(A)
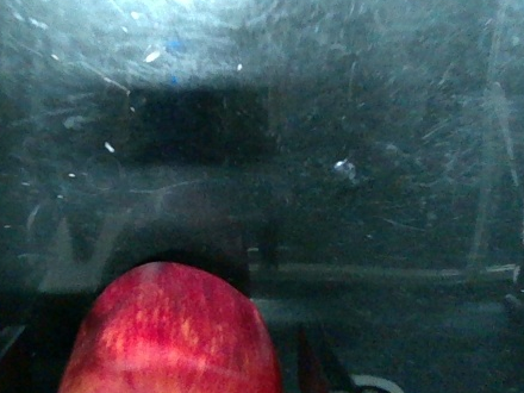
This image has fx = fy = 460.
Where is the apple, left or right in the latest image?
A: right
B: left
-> B: left
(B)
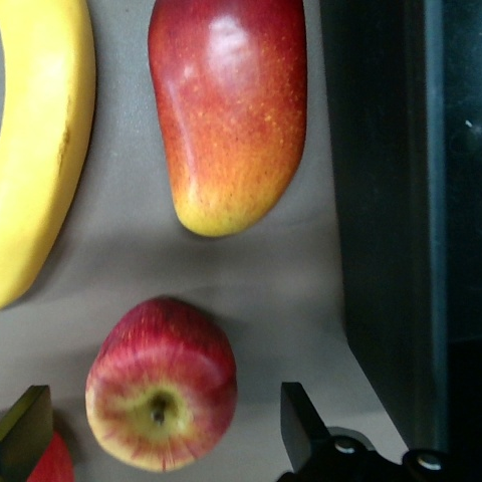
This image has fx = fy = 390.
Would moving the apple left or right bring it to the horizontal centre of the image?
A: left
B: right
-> B: right
